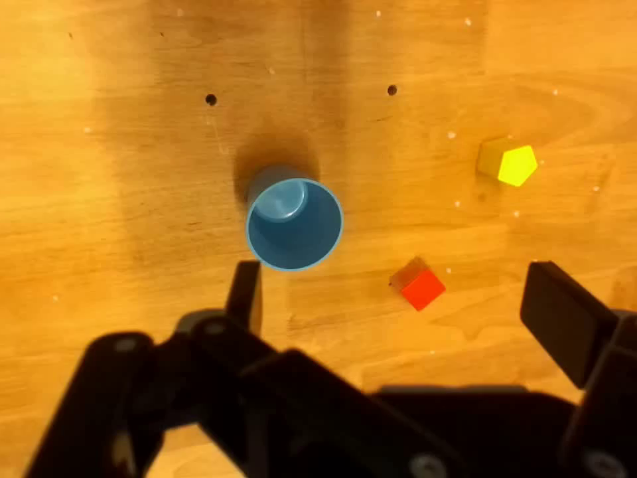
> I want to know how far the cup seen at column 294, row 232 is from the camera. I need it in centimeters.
46.4 cm from the camera.
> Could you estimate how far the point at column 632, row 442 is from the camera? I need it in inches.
It's 2.9 in away.
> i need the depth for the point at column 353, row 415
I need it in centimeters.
The depth is 7.9 cm.
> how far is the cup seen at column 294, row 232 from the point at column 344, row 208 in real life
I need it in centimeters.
6.0 cm or so.
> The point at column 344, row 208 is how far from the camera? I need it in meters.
Looks like 0.489 m.
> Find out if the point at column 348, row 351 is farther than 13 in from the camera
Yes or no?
Yes
